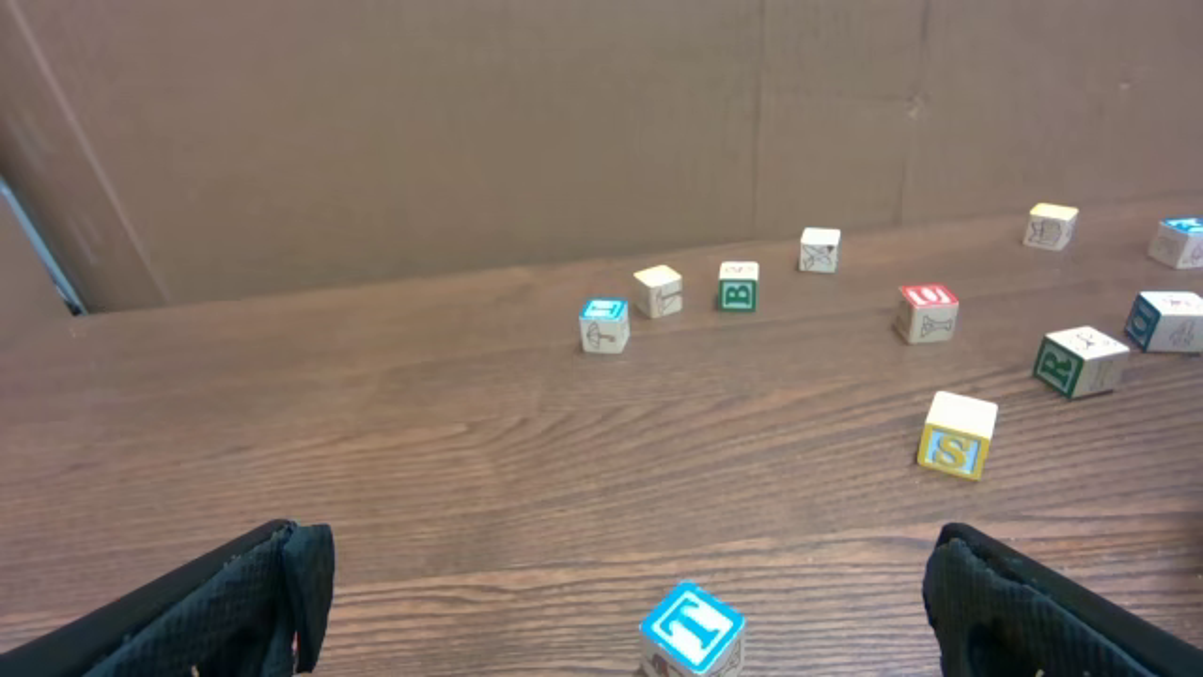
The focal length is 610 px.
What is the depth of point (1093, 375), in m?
0.356
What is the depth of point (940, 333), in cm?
42.8
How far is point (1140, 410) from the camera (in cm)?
35.1
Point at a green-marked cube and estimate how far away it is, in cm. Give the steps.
Pixel: (737, 271)
Edges: (738, 262), (738, 311)
Span in pixels = 311 − 262 = 49 px
True span ≈ 4.0 cm
Depth = focal length × true span ÷ span in pixels = 610 × 4.0 ÷ 49 = 49.8 cm
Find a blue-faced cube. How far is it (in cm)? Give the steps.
Pixel: (690, 629)
Edges: (641, 629), (743, 629)
Span in pixels = 743 − 641 = 102 px
True span ≈ 3.8 cm
Depth = focal length × true span ÷ span in pixels = 610 × 3.8 ÷ 102 = 22.7 cm
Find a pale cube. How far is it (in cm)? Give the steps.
Pixel: (929, 307)
Edges: (925, 284), (925, 341)
Span in pixels = 341 − 284 = 57 px
True span ≈ 4.0 cm
Depth = focal length × true span ÷ span in pixels = 610 × 4.0 ÷ 57 = 42.8 cm
